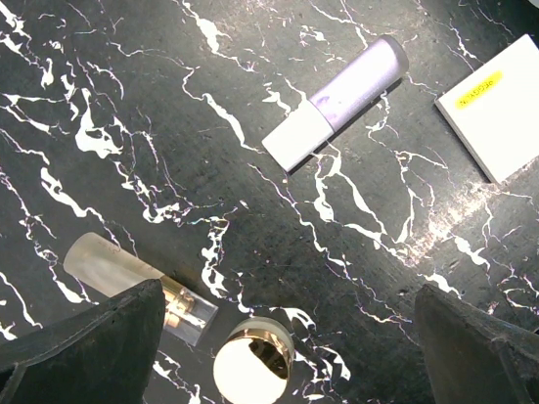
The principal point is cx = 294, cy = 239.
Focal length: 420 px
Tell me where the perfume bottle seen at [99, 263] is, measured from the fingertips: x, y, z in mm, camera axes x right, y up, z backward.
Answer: -145, -1, -169
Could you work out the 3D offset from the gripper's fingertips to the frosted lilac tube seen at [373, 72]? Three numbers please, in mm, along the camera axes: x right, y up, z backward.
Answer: 57, 133, -143
